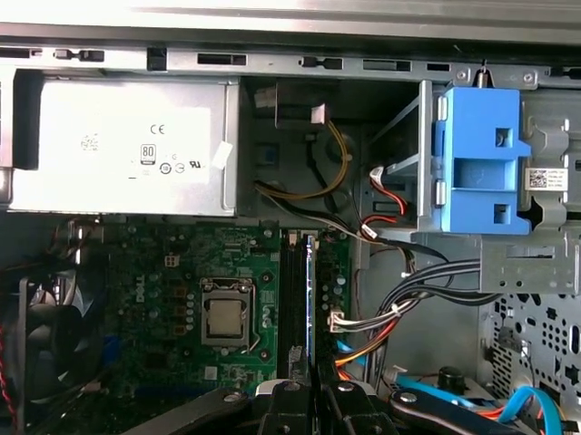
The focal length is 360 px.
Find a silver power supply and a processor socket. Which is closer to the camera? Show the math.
Silver power supply: pixel (119, 146), depth ~ 20.6 cm
Processor socket: pixel (224, 317), depth ~ 34.3 cm
Depths: 20.6 < 34.3
Closer: silver power supply
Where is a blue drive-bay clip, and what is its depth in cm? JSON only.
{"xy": [481, 159], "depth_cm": 19.8}
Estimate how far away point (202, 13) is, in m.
0.192
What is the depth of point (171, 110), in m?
0.206
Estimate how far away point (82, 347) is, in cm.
26.9
